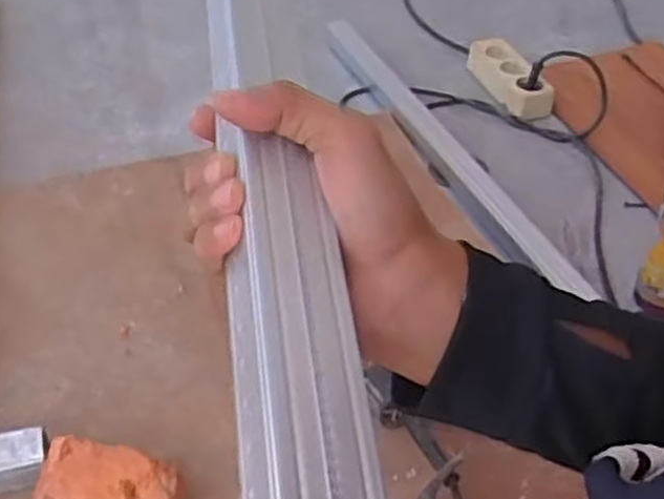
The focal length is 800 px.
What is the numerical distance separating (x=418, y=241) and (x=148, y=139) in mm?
797

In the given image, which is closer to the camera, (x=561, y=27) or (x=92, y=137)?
(x=92, y=137)

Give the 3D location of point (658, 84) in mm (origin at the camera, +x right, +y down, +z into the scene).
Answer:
(465, -235, 1134)

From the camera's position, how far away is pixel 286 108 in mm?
315

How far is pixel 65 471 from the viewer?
0.626 m

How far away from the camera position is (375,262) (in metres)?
0.300

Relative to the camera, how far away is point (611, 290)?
0.847 metres

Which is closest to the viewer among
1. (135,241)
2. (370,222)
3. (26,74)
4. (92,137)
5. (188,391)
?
(370,222)

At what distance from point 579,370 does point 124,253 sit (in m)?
0.653

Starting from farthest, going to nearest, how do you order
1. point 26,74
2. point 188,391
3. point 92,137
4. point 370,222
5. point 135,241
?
point 26,74 > point 92,137 > point 135,241 > point 188,391 > point 370,222

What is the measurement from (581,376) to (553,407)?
18 millimetres

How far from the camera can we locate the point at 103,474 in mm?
621

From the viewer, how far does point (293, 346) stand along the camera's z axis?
0.262m

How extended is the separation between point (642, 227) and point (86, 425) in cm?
63.8

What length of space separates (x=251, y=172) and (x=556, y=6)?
1135 millimetres

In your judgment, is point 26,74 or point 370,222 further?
point 26,74

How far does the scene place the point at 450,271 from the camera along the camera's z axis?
30.8 cm

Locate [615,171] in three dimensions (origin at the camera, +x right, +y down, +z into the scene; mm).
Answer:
(358, -98, 1006)

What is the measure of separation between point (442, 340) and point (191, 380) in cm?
49.6

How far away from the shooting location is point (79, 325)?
0.794 metres

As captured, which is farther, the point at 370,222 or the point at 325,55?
the point at 325,55

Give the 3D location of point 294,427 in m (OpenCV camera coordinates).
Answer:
(-0.011, 0.054, 0.242)

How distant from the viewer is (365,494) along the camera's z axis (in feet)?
0.771
